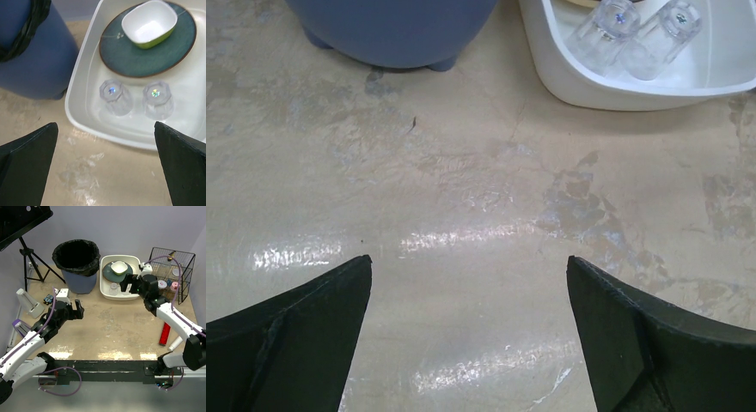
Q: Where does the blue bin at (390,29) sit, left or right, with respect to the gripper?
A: left
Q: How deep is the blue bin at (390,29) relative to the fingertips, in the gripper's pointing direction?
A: 193 millimetres
